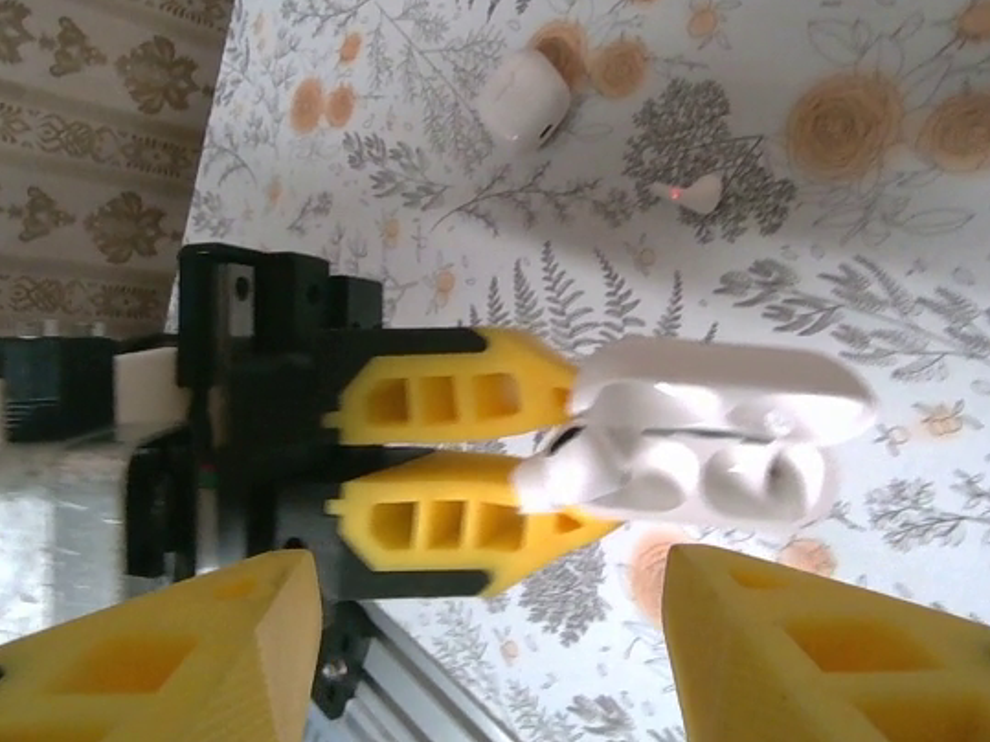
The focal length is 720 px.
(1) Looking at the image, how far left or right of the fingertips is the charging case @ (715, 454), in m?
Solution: From here, 0.048 m to the right.
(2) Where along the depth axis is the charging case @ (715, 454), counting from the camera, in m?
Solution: It's 0.149 m away.
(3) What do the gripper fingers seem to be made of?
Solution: They seem to be made of plastic.
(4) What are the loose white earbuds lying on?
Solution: A surface with a floral pattern
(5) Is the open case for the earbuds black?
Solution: No, it's white.
